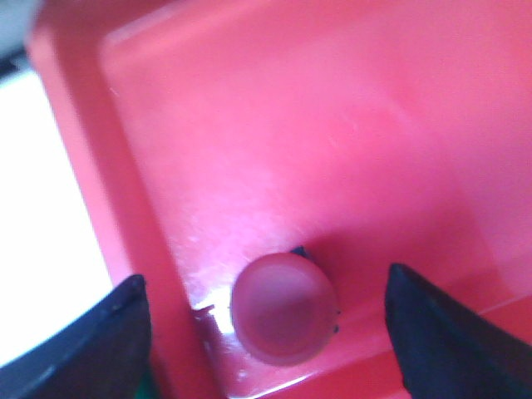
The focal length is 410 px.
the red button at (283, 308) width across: 3.6 cm.
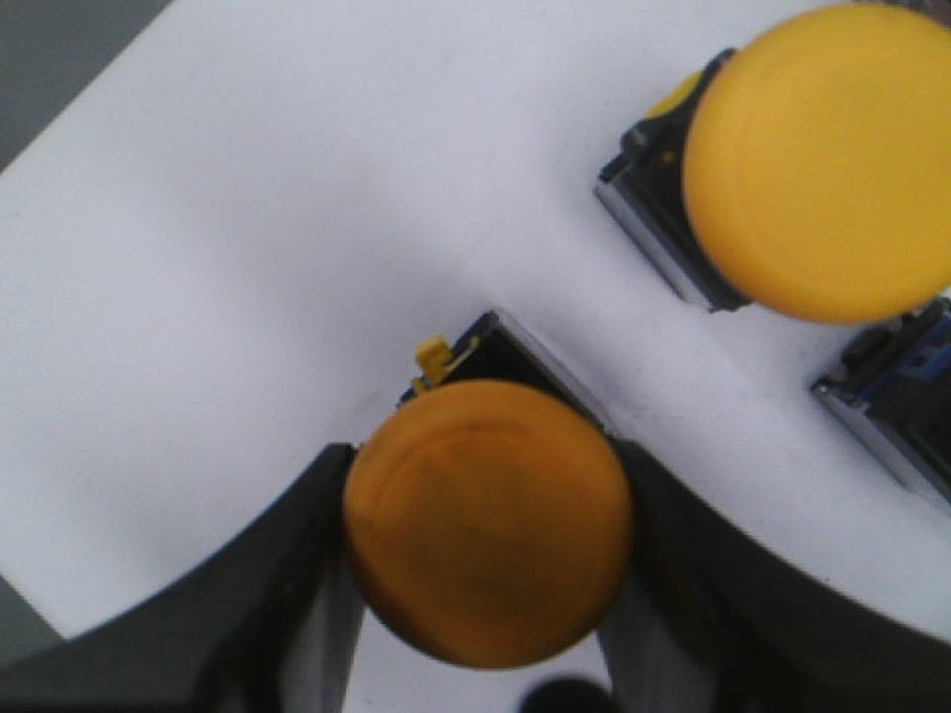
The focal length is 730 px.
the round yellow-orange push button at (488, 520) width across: 3.8 cm.
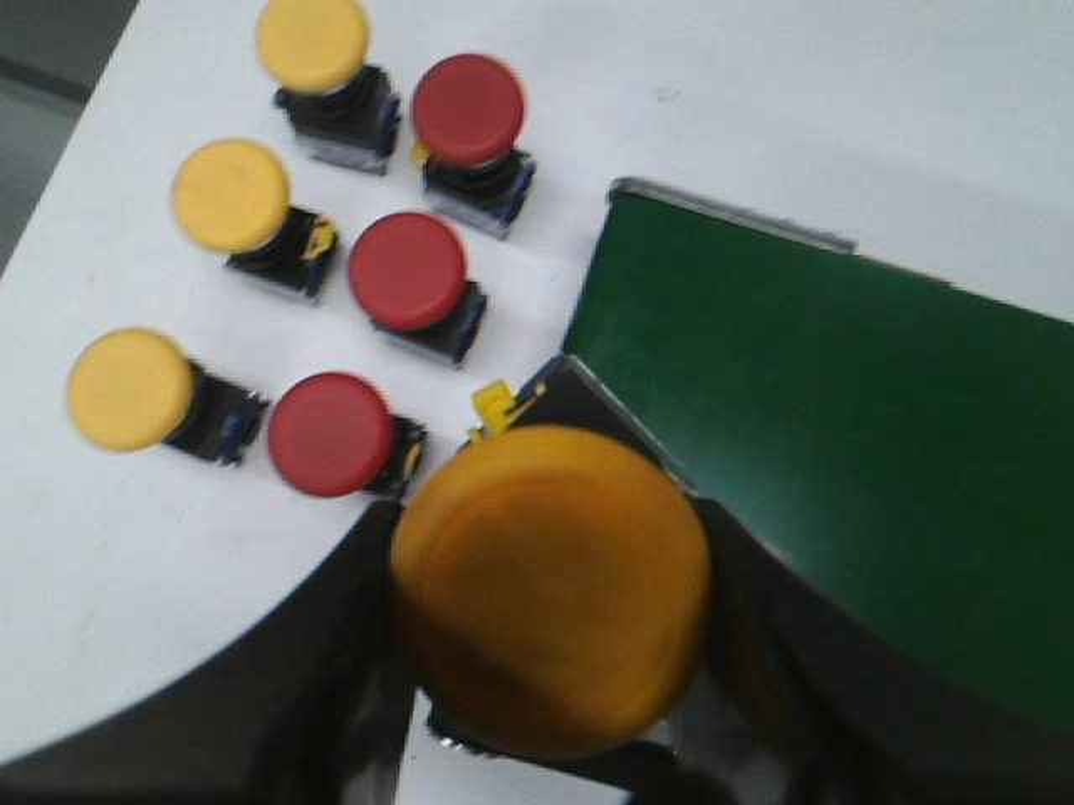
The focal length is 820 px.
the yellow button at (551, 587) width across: 3.7 cm.
